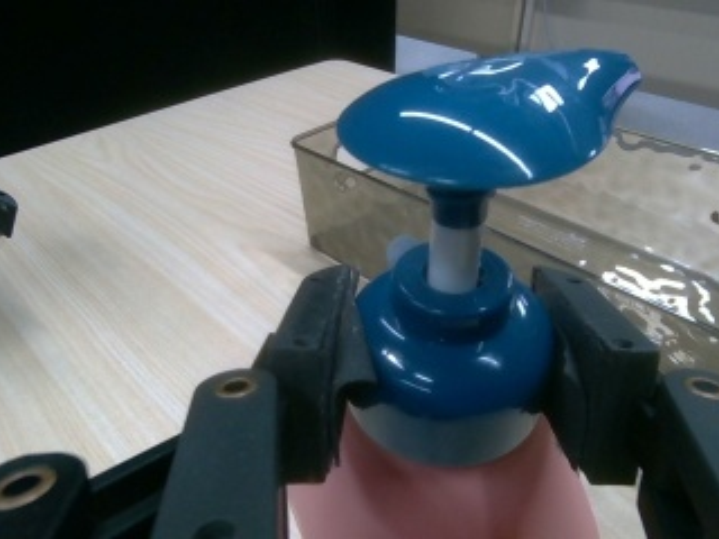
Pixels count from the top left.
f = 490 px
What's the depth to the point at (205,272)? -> I'd say 32.6cm.
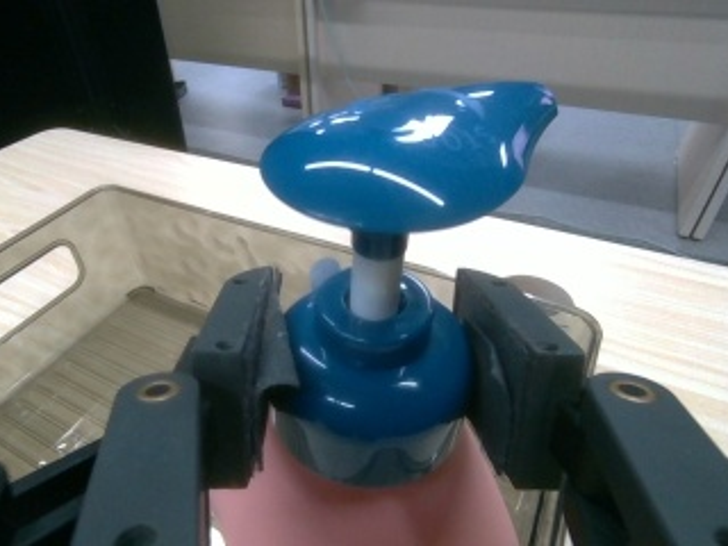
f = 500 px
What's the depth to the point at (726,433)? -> I'd say 24.2cm.
